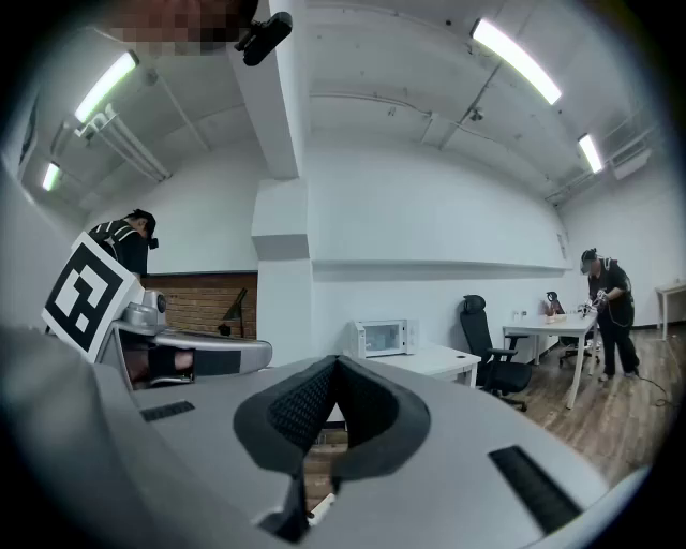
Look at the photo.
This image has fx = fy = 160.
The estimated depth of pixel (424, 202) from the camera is one hundred thirty-eight centimetres.
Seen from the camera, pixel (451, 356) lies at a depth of eighty-five centimetres.
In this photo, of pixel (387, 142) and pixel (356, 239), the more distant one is pixel (387, 142).
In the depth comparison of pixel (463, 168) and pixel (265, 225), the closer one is pixel (265, 225).
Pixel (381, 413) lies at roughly seven centimetres from the camera.
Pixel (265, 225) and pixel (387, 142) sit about one hundred sixty-four centimetres from each other.
